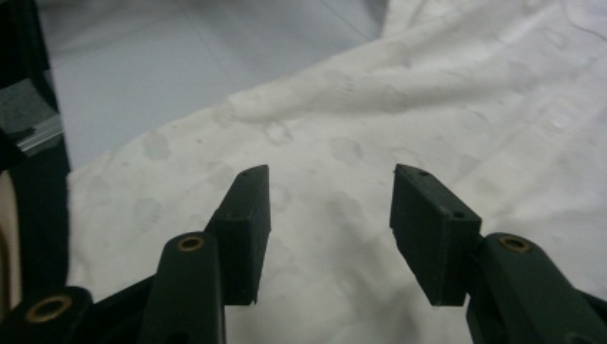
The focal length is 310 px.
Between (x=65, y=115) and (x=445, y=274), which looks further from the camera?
(x=65, y=115)

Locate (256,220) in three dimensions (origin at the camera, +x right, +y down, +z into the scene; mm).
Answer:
(-12, 13, 81)

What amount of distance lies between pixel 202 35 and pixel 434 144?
179 millimetres

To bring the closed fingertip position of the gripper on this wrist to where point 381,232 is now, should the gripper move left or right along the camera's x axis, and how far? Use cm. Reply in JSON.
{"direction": "right", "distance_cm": 2.7}

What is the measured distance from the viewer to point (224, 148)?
0.177 metres

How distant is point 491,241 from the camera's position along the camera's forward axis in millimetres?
67

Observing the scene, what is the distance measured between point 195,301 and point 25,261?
0.893 ft

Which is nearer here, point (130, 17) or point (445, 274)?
point (445, 274)

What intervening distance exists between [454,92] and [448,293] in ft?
0.450

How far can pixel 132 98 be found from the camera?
0.206 meters

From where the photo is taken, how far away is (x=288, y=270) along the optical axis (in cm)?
14.0

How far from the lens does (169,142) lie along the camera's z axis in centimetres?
18.3

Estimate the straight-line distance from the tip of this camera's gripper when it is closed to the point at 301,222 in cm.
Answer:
4.3

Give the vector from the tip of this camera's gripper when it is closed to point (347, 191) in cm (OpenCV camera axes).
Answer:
(1.3, 0.3, 4.3)

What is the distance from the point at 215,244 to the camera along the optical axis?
68 millimetres

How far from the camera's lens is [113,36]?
240mm

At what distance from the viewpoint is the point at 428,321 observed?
0.404 ft

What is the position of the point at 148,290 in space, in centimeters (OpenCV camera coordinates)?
(-3.2, 2.5, 6.4)

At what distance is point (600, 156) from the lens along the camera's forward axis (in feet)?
0.485

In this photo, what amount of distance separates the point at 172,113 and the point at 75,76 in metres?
0.093

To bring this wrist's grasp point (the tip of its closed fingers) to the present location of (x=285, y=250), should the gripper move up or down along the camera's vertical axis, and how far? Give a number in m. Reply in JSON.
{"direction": "down", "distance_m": 0.030}

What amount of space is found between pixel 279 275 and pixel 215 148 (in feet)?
0.267

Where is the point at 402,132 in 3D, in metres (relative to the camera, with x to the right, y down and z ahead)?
(0.054, -0.021, 0.168)

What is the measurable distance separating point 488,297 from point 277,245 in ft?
0.317

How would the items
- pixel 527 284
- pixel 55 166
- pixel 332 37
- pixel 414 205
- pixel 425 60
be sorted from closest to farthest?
pixel 527 284 → pixel 414 205 → pixel 425 60 → pixel 332 37 → pixel 55 166

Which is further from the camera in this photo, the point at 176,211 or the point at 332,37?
the point at 332,37

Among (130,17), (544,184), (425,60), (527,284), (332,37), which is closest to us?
(527,284)
